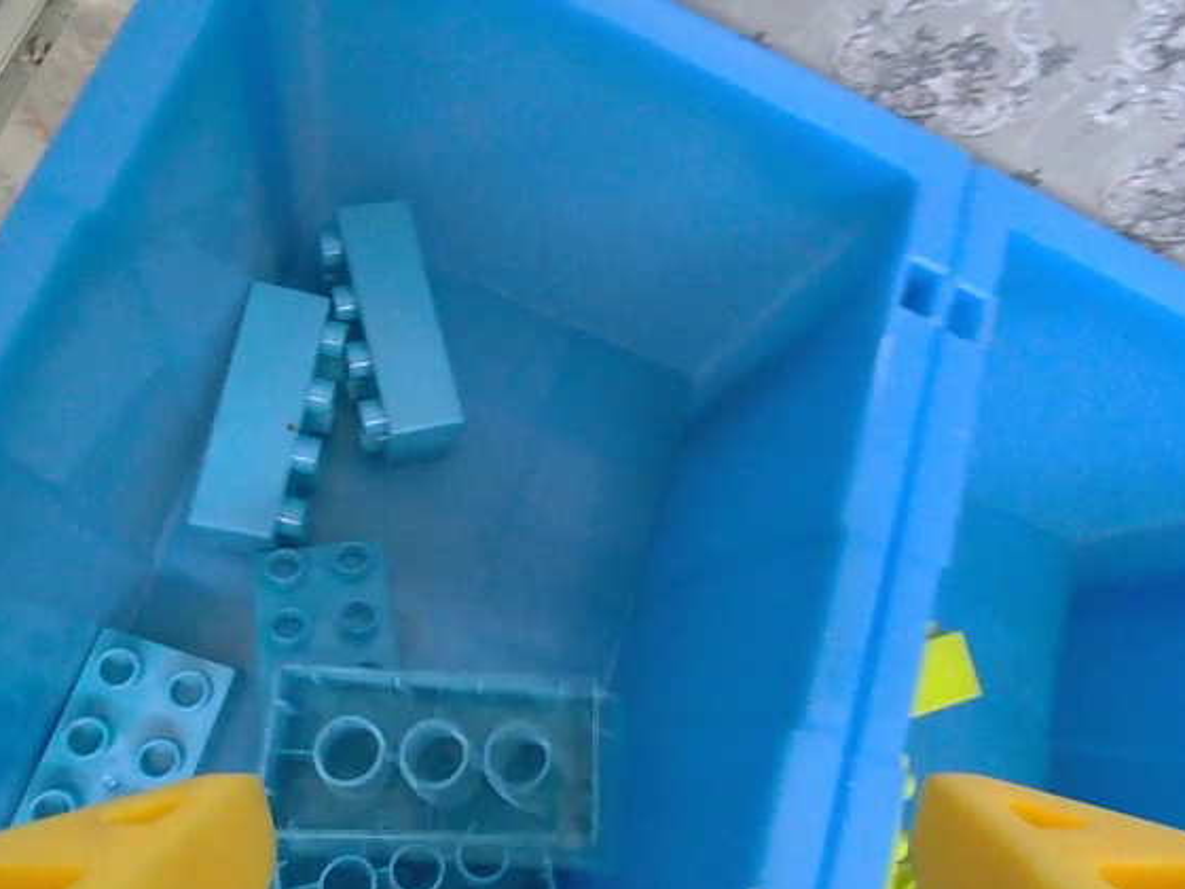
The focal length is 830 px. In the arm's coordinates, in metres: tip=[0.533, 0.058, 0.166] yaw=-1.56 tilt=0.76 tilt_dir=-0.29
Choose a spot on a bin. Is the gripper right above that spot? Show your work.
Bin: pixel (703, 307)
Going straight down, the gripper lands at: (533, 801)
Offset right in the picture ≈ 0.058 m
Offset up in the picture ≈ 0.122 m
Picture right, in the arm's axes = (cos(yaw), sin(yaw)) = (cos(-1.56), sin(-1.56)) = (0.011, -1.000)
Picture up, in the arm's axes = (-sin(yaw), cos(yaw)) = (1.000, 0.011)
Move = offset right × picture right + offset up × picture up = 0.058 × (0.011, -1.000) + 0.122 × (1.000, 0.011) = (0.123, -0.057) m
Goal = tip + move = (0.533, 0.058) + (0.123, -0.057) = (0.656, 0.001) m
Distance to move = √(0.123² + (-0.057)²) = 0.136 m
Lined up (within 0.02 m)? 0.136 ≥ 0.02, so no
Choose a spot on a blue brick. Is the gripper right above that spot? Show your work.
Blue brick: pixel (134, 729)
Going straight down, the gripper lands at: (533, 801)
Offset right in the picture ≈ -0.075 m
Offset up in the picture ≈ 0.011 m
Picture right, in the arm's axes = (cos(yaw), sin(yaw)) = (cos(-1.56), sin(-1.56)) = (0.011, -1.000)
Picture up, in the arm's axes = (-sin(yaw), cos(yaw)) = (1.000, 0.011)
Move = offset right × picture right + offset up × picture up = -0.075 × (0.011, -1.000) + 0.011 × (1.000, 0.011) = (0.010, 0.075) m
Goal = tip + move = (0.533, 0.058) + (0.010, 0.075) = (0.543, 0.133) m
Distance to move = √(0.010² + 0.075²) = 0.076 m
Lined up (within 0.02 m)? 0.076 ≥ 0.02, so no
